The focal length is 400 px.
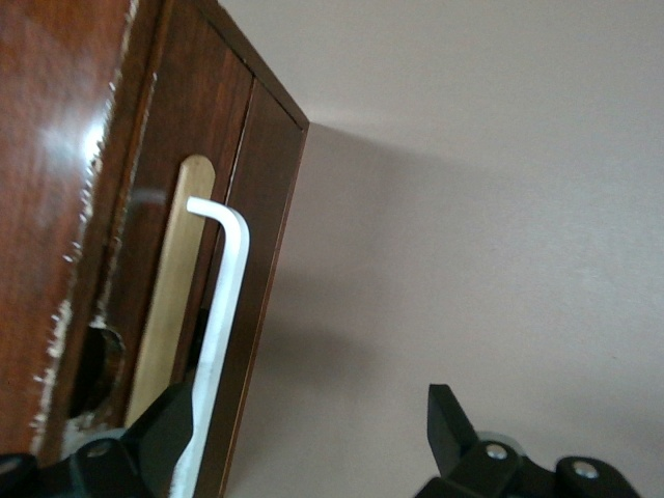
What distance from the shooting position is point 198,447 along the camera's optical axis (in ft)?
0.630

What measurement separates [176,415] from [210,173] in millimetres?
119

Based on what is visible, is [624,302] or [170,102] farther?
[624,302]

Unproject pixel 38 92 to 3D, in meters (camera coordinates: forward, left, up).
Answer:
(0.147, 0.109, 0.059)

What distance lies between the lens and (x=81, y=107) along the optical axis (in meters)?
0.143

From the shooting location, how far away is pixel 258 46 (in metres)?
0.359

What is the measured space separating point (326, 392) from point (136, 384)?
18.2cm

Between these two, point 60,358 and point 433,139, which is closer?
point 60,358

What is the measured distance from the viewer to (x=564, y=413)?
0.298m

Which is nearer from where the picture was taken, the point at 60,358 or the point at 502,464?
the point at 502,464

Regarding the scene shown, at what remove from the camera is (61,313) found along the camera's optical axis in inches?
5.65

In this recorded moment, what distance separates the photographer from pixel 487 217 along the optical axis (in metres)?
0.314

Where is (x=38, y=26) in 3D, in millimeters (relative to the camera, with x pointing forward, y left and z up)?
(148, 110, 84)

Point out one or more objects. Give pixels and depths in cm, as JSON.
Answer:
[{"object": "handle", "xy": [223, 312], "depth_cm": 18.7}]

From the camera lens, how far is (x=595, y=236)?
298mm

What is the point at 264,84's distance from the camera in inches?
9.83

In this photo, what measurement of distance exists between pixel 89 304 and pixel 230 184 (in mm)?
109

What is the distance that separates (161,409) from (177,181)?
0.103 m
